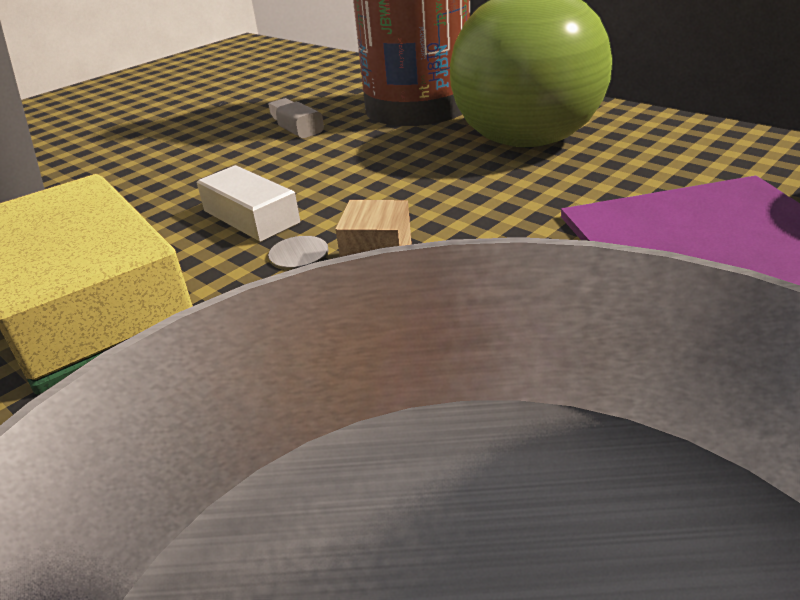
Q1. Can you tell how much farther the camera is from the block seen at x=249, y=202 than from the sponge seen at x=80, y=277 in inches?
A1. About 3.0 inches

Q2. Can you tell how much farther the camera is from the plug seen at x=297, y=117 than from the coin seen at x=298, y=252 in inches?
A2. About 4.2 inches

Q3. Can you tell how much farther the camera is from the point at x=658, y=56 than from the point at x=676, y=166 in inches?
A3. About 10.0 inches

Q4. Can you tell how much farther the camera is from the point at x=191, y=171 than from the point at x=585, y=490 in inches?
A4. About 8.0 inches

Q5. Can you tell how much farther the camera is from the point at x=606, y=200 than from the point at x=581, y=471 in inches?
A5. About 5.2 inches

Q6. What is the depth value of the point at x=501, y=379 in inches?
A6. About 8.0 inches

